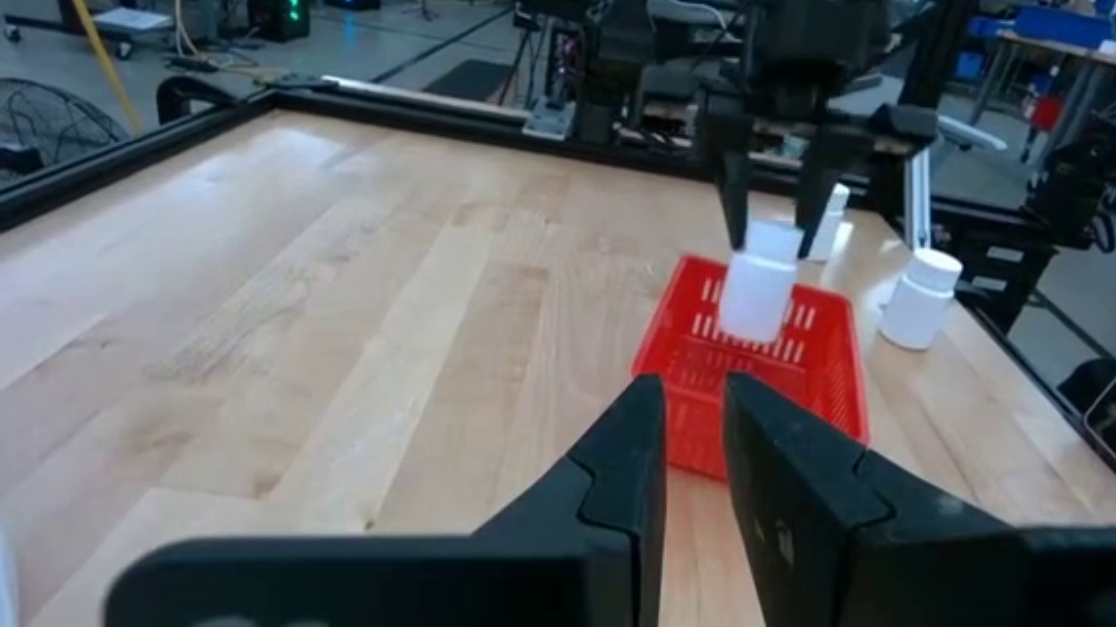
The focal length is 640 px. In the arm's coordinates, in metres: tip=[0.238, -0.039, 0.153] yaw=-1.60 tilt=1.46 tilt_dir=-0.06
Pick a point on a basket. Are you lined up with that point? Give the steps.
Basket: at (806, 364)
Spot straight below the gripper: below the image
Gap right in the image ≈ 0.135 m
Gap up in the image ≈ 0.255 m
Image right, in the arm's axes = (cos(yaw), sin(yaw)) = (cos(-1.60), sin(-1.60)) = (-0.029, -1.000)
Image up, in the arm's axes = (-sin(yaw), cos(yaw)) = (1.000, -0.029)
Move = gap right * image right + gap up * image up = 0.135 * (-0.029, -1.000) + 0.255 * (1.000, -0.029) = (0.251, -0.142) m
New position = tip + move = (0.238, -0.039) + (0.251, -0.142) = (0.489, -0.181) m
Distance to move = sqrt(0.251^2 + (-0.142)^2) = 0.288 m
Lined up (within 0.02 m)? 0.288 >= 0.02, so no
